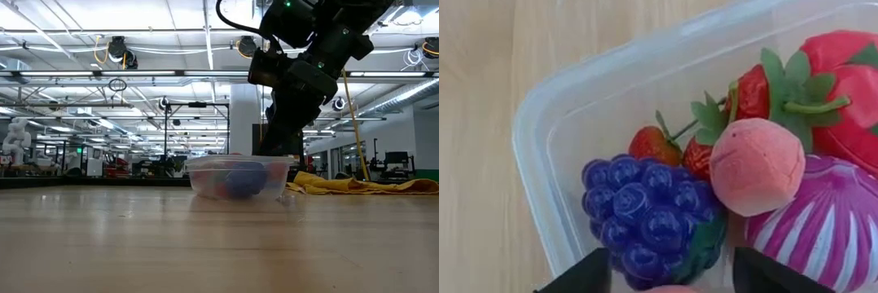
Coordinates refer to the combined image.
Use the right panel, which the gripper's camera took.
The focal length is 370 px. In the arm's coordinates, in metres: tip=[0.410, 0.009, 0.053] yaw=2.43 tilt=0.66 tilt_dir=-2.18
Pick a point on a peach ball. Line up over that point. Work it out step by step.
Peach ball: pixel (756, 164)
Spot straight below the gripper: (670, 266)
Gap right in the image ~ 0.027 m
Gap up in the image ~ 0.030 m
Image right, in the arm's axes = (cos(yaw), sin(yaw)) = (cos(2.43), sin(2.43)) = (-0.757, 0.653)
Image up, in the arm's axes = (-sin(yaw), cos(yaw)) = (-0.653, -0.757)
Move = gap right * image right + gap up * image up = 0.027 * (-0.757, 0.653) + 0.030 * (-0.653, -0.757) = (-0.040, -0.005) m
New position = tip + move = (0.410, 0.009) + (-0.040, -0.005) = (0.370, 0.004) m
Distance to move = sqrt((-0.040)**2 + (-0.005)**2) = 0.040 m
Lined up already (within 0.02 m)? 0.040 >= 0.02, so no
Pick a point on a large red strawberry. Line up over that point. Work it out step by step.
Large red strawberry: pixel (874, 94)
Spot straight below the gripper: (670, 266)
Gap right in the image ~ 0.073 m
Gap up in the image ~ 0.059 m
Image right, in the arm's axes = (cos(yaw), sin(yaw)) = (cos(2.43), sin(2.43)) = (-0.757, 0.653)
Image up, in the arm's axes = (-sin(yaw), cos(yaw)) = (-0.653, -0.757)
Move = gap right * image right + gap up * image up = 0.073 * (-0.757, 0.653) + 0.059 * (-0.653, -0.757) = (-0.094, 0.003) m
New position = tip + move = (0.410, 0.009) + (-0.094, 0.003) = (0.316, 0.012) m
Distance to move = sqrt((-0.094)**2 + 0.003**2) = 0.094 m
Lined up already (within 0.02 m)? 0.094 >= 0.02, so no
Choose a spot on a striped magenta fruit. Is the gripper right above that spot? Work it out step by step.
Striped magenta fruit: pixel (836, 225)
Spot straight below the gripper: (670, 266)
Gap right in the image ~ 0.053 m
Gap up in the image ~ 0.012 m
Image right, in the arm's axes = (cos(yaw), sin(yaw)) = (cos(2.43), sin(2.43)) = (-0.757, 0.653)
Image up, in the arm's axes = (-sin(yaw), cos(yaw)) = (-0.653, -0.757)
Move = gap right * image right + gap up * image up = 0.053 * (-0.757, 0.653) + 0.012 * (-0.653, -0.757) = (-0.048, 0.026) m
New position = tip + move = (0.410, 0.009) + (-0.048, 0.026) = (0.362, 0.035) m
Distance to move = sqrt((-0.048)**2 + 0.026**2) = 0.055 m
Lined up (within 0.02 m)? 0.055 >= 0.02, so no
